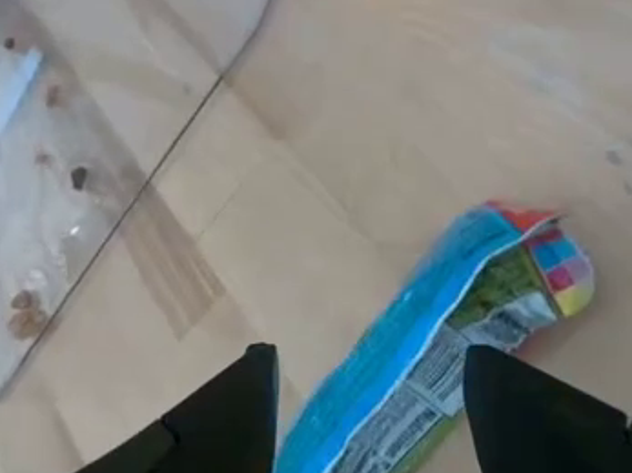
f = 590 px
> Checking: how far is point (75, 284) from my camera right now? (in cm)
25.2 cm
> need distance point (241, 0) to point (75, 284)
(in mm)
135 mm
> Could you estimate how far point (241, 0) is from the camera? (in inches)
8.7 in
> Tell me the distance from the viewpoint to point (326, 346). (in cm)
18.0 cm
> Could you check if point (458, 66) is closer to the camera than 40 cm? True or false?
true
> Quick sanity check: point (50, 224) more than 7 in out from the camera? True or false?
true
